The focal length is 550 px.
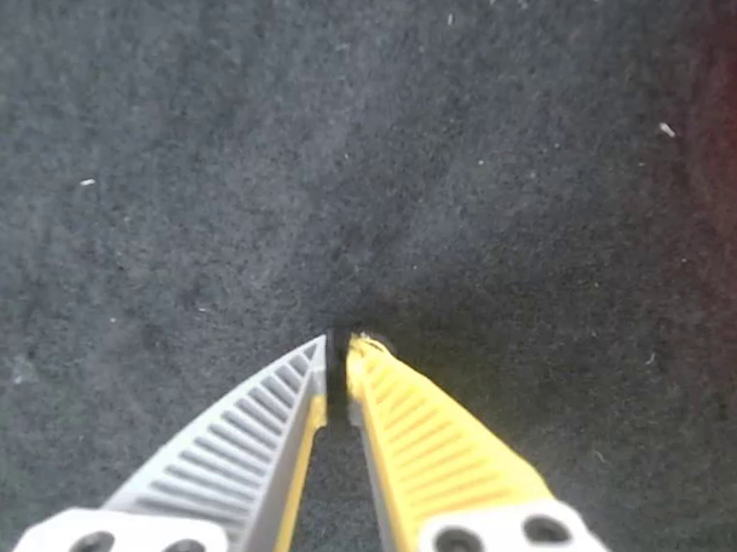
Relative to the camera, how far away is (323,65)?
109 mm

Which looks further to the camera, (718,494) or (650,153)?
(718,494)

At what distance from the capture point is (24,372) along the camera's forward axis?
0.130 m

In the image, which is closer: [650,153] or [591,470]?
[650,153]

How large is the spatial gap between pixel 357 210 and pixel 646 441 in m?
0.093

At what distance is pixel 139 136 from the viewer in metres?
0.113

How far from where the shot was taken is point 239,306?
125 mm

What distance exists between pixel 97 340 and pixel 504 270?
0.311 ft

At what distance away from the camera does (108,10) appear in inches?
4.14

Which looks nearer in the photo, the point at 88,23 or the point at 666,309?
the point at 88,23

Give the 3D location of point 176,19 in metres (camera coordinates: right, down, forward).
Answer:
(-0.037, -0.049, 0.106)

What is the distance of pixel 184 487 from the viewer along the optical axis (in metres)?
0.083

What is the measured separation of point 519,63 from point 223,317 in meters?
0.083

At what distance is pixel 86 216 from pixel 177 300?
0.026 meters

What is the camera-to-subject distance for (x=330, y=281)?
12.4 centimetres

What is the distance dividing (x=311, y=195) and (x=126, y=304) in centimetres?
5.0

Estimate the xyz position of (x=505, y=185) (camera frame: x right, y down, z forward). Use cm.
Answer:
(2.9, -1.9, 11.8)

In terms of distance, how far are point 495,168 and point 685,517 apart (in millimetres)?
108

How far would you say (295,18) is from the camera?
0.106m

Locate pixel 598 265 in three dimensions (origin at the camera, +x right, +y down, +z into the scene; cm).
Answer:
(5.1, -0.2, 12.4)

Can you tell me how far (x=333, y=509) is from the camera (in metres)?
0.145
